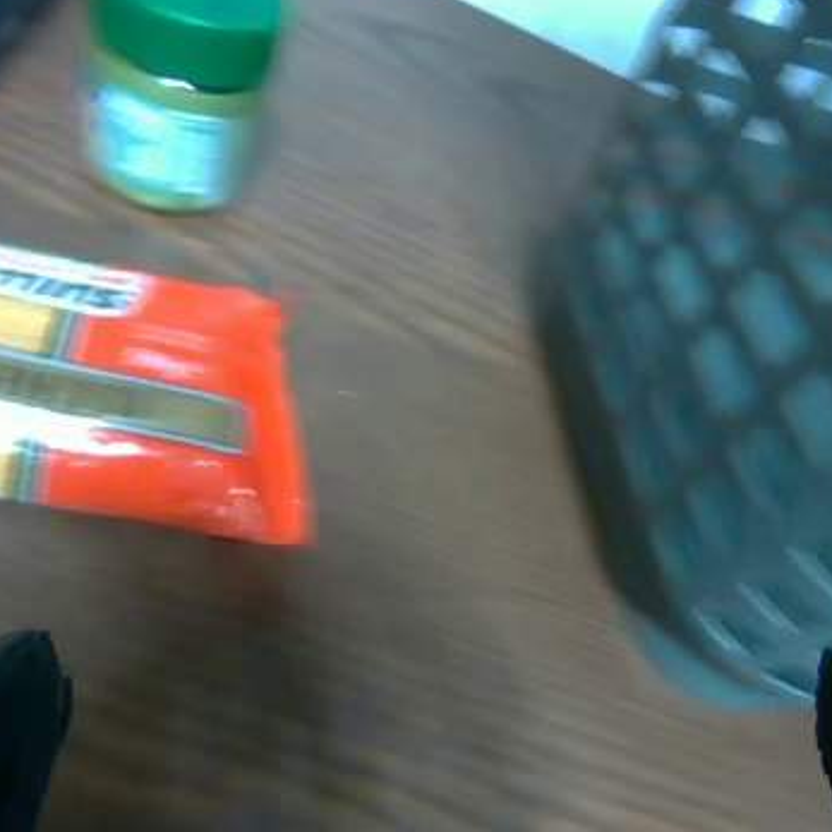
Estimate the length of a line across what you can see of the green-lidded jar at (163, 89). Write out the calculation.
True span ~ 6.1 cm
Edge pixels: (87, 89), (262, 89)
Apparent span = 262 - 87 = 175 px
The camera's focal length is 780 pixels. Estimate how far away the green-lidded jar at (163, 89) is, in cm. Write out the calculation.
Depth = focal length * true span / apparent span = 780 * 6.1 / 175 = 27.2 cm
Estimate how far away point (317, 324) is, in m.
0.307
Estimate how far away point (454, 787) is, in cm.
22.0
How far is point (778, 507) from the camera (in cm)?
21.1
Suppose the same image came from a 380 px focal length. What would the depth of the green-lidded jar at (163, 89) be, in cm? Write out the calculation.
Depth = focal length * true span / apparent span = 380 * 6.1 / 175 = 13.2 cm
